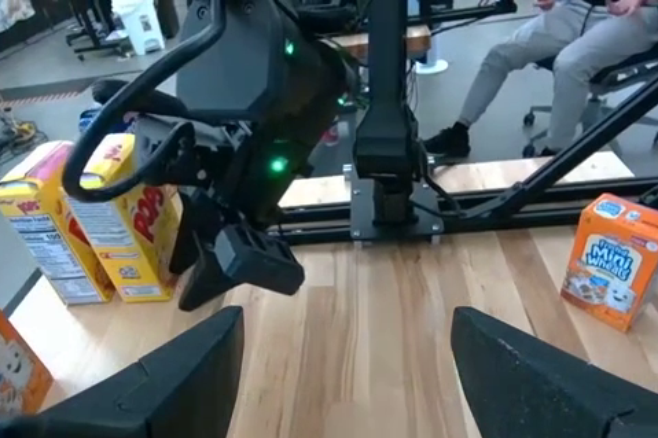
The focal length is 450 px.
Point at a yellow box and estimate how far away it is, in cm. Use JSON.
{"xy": [28, 192], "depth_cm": 32.1}
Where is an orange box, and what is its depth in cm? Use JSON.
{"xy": [629, 234], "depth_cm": 40.7}
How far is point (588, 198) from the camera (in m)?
0.626
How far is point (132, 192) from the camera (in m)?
0.340
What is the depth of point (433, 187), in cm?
65.8
